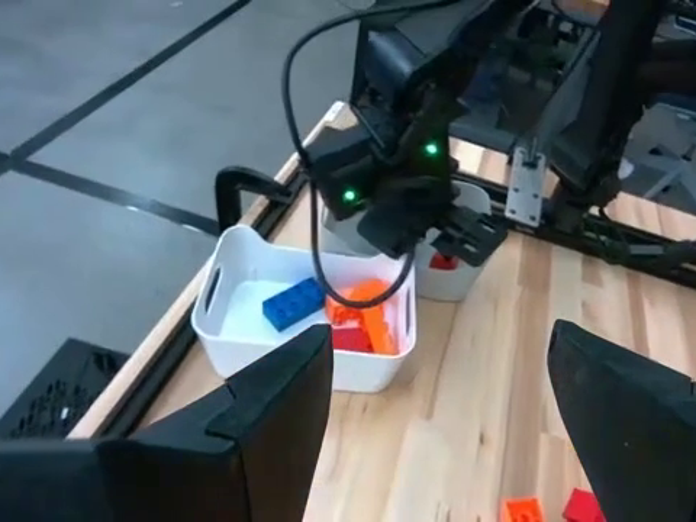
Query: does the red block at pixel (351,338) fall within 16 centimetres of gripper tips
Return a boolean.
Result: False
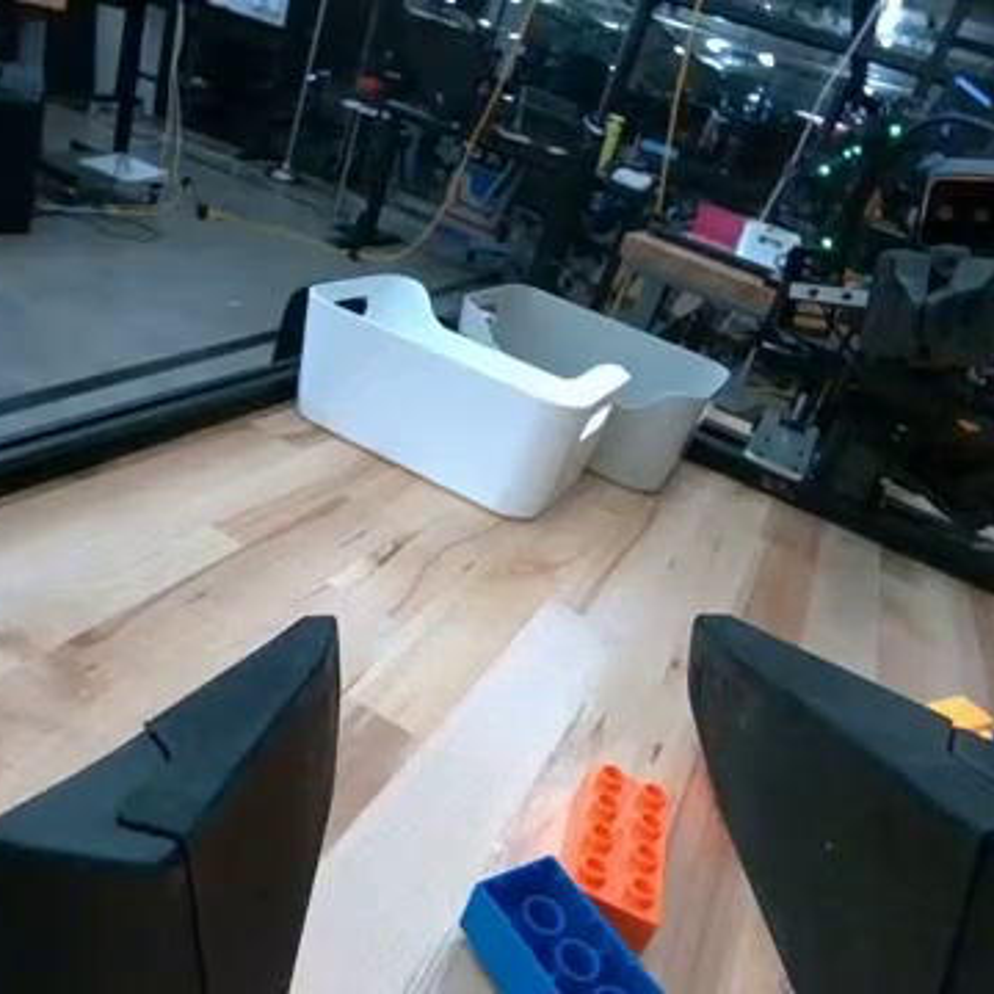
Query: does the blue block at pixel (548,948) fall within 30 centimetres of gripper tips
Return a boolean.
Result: True
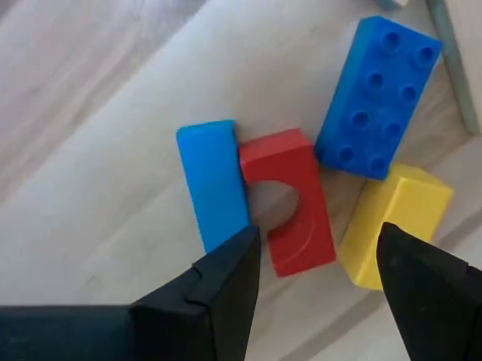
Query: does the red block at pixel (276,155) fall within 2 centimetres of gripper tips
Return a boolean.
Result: False
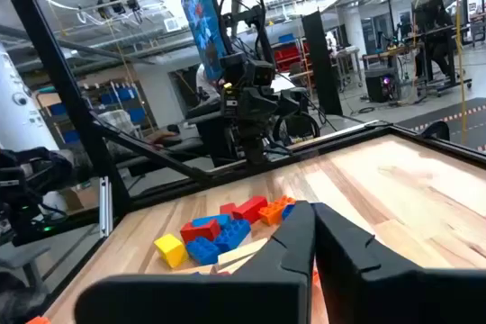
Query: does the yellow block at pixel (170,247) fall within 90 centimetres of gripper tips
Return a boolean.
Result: True
